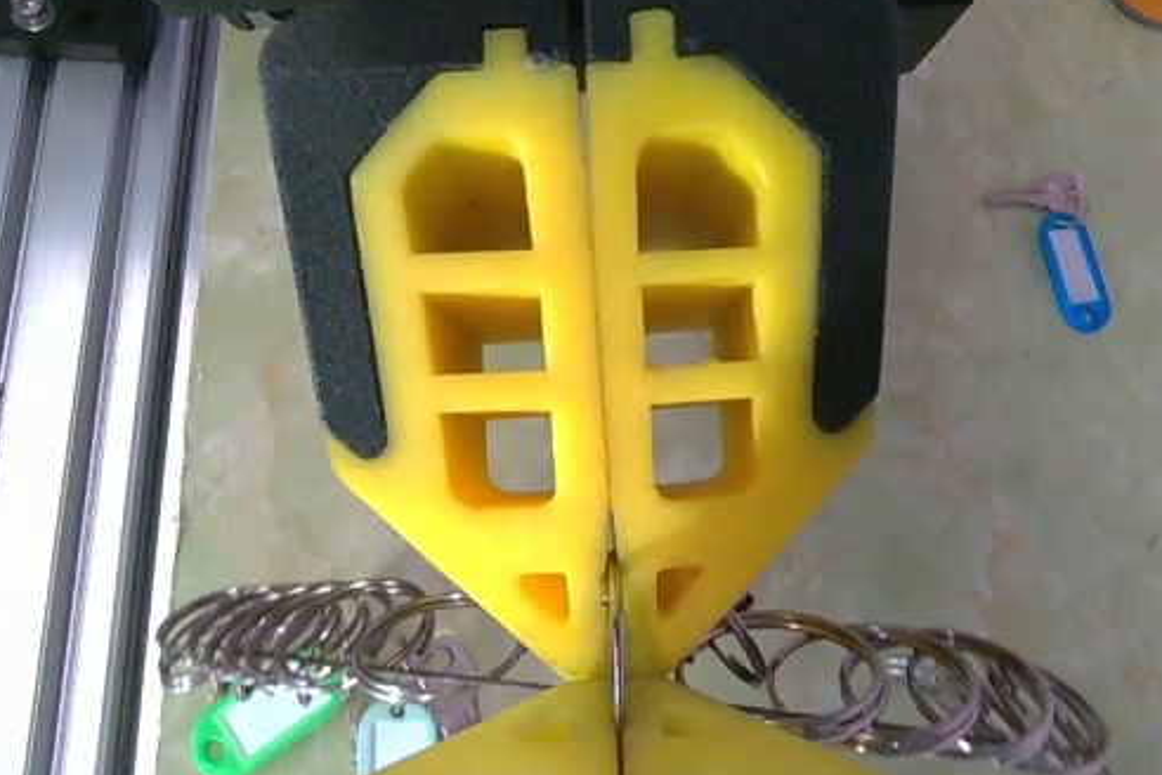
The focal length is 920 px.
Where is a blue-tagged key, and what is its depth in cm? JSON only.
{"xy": [1080, 291], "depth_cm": 34.9}
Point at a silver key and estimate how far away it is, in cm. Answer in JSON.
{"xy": [1059, 192], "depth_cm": 36.3}
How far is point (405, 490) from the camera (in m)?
0.086
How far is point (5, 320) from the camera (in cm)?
28.8
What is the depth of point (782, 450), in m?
0.086
